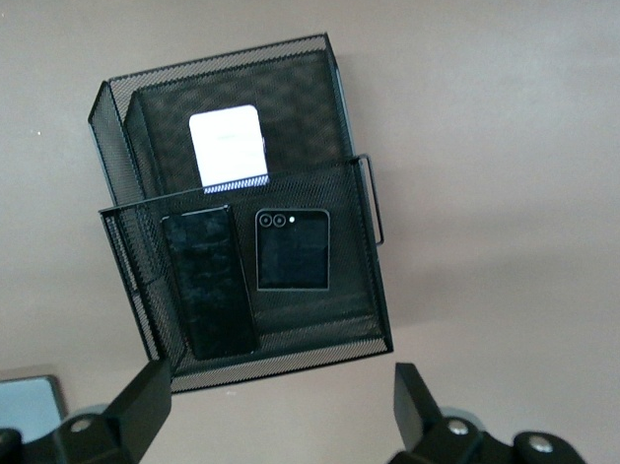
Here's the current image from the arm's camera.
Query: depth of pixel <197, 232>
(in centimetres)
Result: approx. 37.0 centimeters
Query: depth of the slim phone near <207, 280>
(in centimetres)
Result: approx. 38.0 centimeters
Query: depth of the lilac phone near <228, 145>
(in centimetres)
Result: approx. 40.4 centimeters
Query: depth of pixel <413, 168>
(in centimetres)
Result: approx. 49.6 centimeters
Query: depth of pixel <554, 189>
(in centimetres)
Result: approx. 50.2 centimeters
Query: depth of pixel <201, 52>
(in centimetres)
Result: approx. 46.9 centimeters
